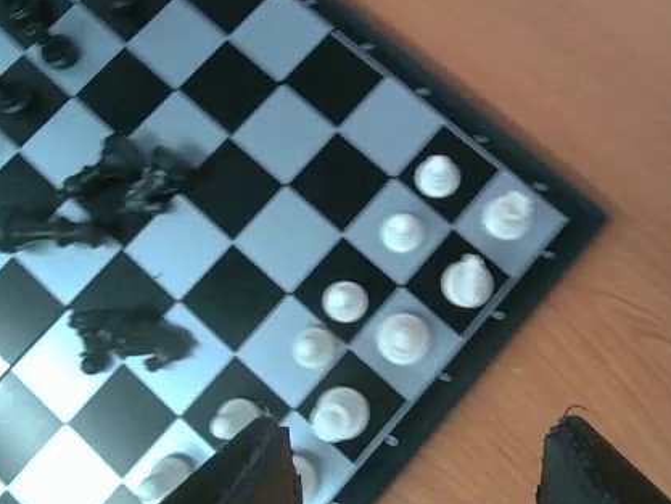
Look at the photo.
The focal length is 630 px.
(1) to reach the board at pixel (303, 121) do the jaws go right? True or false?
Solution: False.
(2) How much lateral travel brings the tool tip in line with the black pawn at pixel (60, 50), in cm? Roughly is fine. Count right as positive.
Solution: -15
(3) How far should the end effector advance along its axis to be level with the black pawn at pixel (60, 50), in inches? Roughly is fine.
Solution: 8
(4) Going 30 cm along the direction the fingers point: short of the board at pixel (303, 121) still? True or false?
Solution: False.
